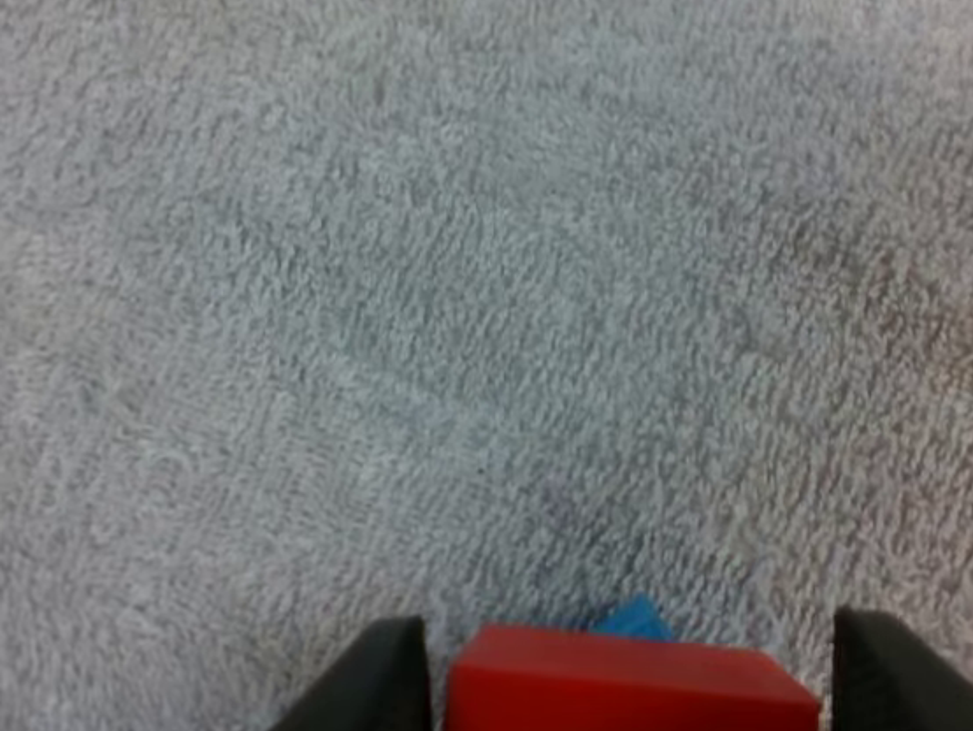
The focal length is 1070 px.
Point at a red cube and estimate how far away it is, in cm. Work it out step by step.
Pixel: (564, 723)
Edge pixels: (446, 719), (817, 719)
Apparent size = 817 − 446 = 371 px
Actual size ≈ 3.8 cm
Distance from the camera = focal length × actual size / apparent size = 1070 × 3.8 / 371 = 11.0 cm
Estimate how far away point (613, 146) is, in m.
0.180
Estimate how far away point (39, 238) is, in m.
0.177
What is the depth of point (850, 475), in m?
0.177
